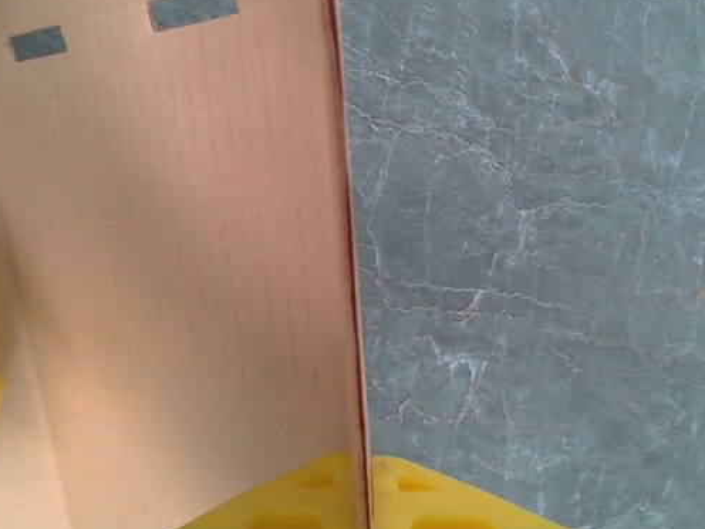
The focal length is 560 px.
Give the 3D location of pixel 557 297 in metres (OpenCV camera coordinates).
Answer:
(0.101, 0.016, 0.268)

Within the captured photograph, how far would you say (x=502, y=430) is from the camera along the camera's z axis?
0.256 meters

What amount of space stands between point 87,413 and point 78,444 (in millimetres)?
10

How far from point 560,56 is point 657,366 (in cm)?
18.0

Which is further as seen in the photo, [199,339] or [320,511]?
[199,339]

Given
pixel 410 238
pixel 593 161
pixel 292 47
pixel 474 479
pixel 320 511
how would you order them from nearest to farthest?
1. pixel 320 511
2. pixel 292 47
3. pixel 410 238
4. pixel 474 479
5. pixel 593 161

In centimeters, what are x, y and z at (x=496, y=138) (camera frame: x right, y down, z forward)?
(6.4, -5.6, 24.6)

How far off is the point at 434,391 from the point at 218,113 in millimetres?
143

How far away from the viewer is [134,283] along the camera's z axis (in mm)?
167

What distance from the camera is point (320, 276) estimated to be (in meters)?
0.176

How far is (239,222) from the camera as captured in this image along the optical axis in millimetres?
172

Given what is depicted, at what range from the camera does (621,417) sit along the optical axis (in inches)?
11.68

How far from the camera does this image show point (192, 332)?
0.565ft

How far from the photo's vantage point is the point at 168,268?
0.169 m

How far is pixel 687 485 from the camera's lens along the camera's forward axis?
329 mm

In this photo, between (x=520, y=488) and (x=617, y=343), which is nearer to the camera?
(x=520, y=488)

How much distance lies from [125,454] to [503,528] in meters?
0.143

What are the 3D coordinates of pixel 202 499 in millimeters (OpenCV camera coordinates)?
(-48, 75, 177)

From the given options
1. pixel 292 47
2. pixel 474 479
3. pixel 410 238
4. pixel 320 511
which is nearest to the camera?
pixel 320 511

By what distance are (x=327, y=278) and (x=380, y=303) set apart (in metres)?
0.051

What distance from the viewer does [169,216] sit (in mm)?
169
